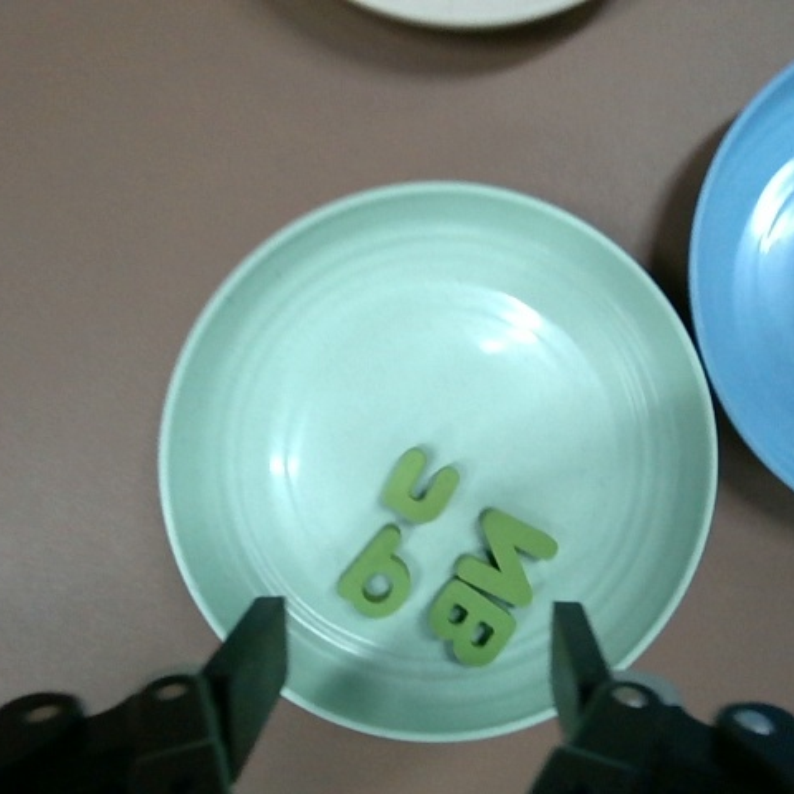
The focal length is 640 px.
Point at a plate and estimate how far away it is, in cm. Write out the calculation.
Position in the image: (437, 384)
Edge pixels: (206, 615), (666, 303)
Size in pixels = sqrt((666 - 206)^2 + (615 - 303)^2) = 556 px
True size ≈ 19.2 cm
Distance = focal length * true size / size in pixels = 640 * 19.2 / 556 = 22.1 cm
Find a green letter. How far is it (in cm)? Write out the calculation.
Position in the image: (374, 583)
Edge pixels: (361, 554), (408, 596)
Size in pixels = sqrt((408 - 361)^2 + (596 - 554)^2) = 63 px
True size ≈ 2.3 cm
Distance = focal length * true size / size in pixels = 640 * 2.3 / 63 = 23.4 cm
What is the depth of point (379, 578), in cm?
24.3
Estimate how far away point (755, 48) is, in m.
0.26
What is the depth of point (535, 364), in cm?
24.6
